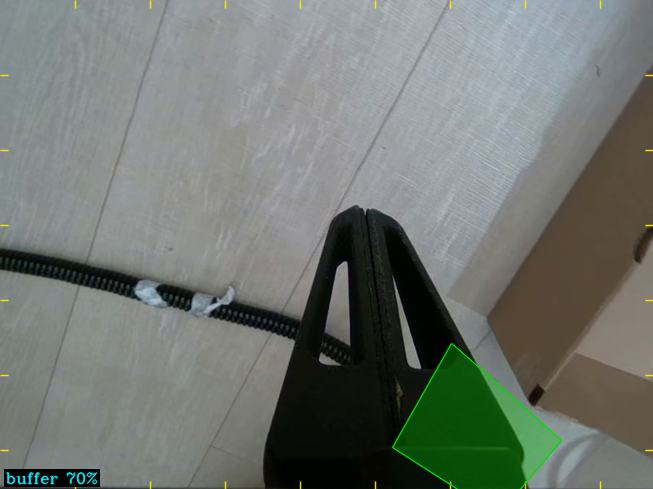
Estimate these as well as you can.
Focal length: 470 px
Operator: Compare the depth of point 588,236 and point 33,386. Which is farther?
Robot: point 33,386
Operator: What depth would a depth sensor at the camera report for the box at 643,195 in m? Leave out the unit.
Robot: 0.338
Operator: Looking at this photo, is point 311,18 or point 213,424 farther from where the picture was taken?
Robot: point 213,424
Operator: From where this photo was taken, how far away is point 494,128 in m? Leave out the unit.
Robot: 0.421
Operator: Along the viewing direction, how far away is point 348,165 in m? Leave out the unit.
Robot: 0.440
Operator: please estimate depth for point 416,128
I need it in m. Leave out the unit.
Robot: 0.424
